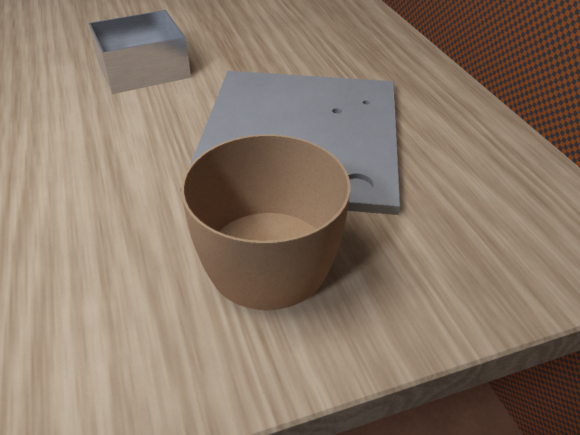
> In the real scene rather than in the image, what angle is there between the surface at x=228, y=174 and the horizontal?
About 86°.
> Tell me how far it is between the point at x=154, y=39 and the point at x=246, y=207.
About 27.4 cm.
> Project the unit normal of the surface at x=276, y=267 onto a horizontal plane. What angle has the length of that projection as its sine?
About 86°.
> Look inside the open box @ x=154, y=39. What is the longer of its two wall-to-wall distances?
About 7.2 cm.
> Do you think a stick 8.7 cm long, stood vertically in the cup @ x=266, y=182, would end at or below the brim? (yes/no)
No.
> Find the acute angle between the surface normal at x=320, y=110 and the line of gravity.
About 0°.
